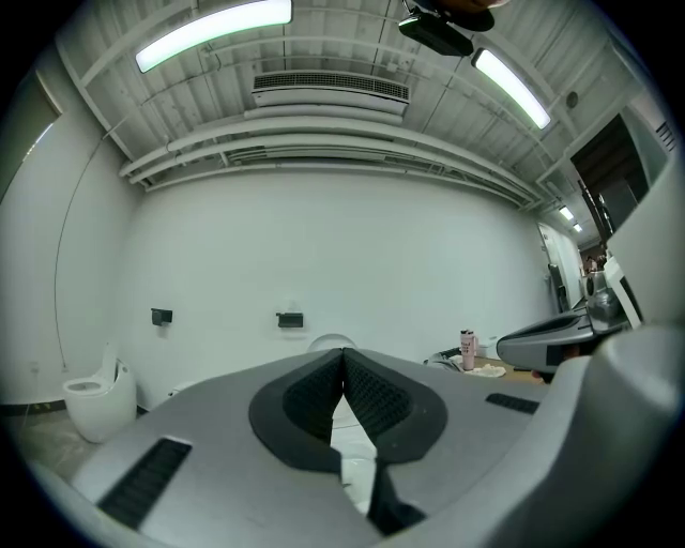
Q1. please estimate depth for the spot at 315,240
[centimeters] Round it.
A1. 126 cm

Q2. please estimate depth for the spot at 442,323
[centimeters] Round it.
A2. 118 cm

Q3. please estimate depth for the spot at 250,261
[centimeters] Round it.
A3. 115 cm

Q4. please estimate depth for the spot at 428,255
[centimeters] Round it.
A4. 135 cm

